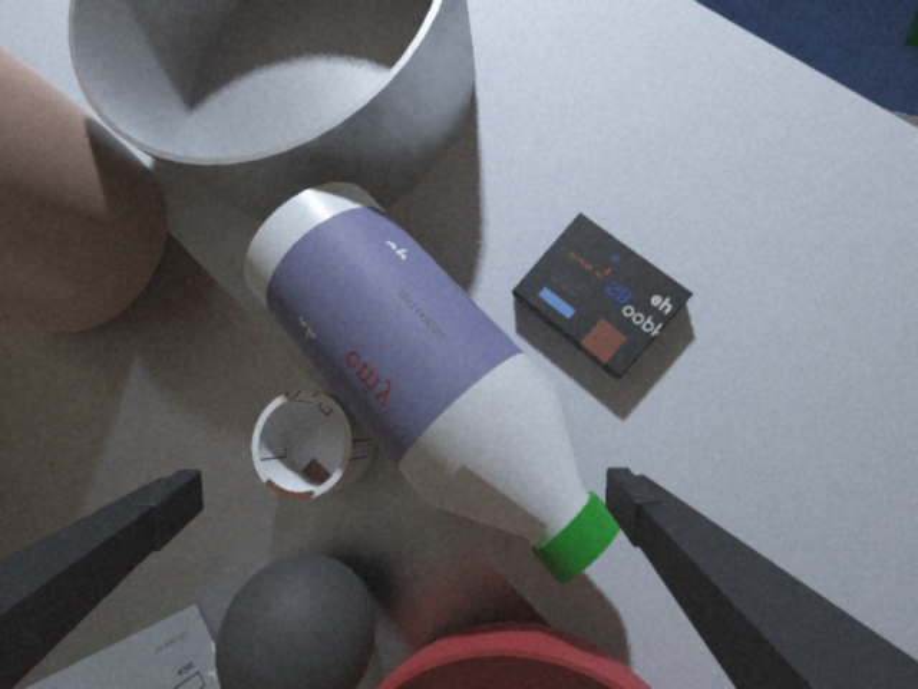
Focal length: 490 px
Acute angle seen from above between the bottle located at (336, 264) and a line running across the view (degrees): 47 degrees
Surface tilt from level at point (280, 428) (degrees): 89 degrees
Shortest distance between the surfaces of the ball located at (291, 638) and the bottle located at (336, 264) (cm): 4 cm
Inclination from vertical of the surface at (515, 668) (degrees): 90 degrees
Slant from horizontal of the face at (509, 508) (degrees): 38 degrees
